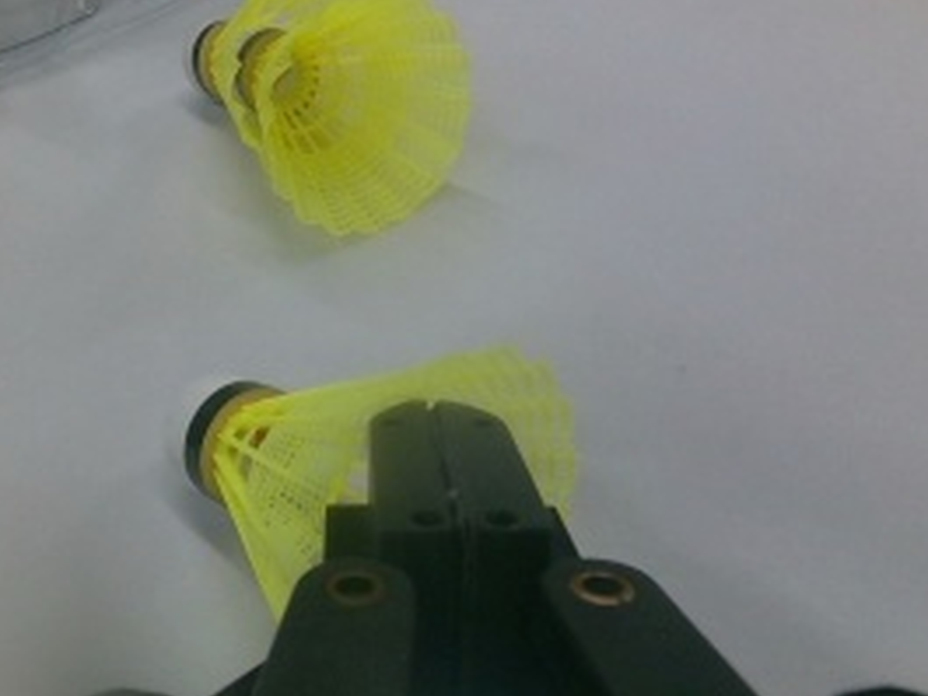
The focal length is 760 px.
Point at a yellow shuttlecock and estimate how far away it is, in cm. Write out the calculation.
Location: (330, 71)
Opposite edges: (232, 115), (467, 115)
Apparent size = 467 - 232 = 235 px
Physical size ~ 6.9 cm
Depth = focal length * physical size / apparent size = 760 * 6.9 / 235 = 22.3 cm
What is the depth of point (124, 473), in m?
0.18
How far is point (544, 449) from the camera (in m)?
0.17
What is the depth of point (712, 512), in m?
0.16
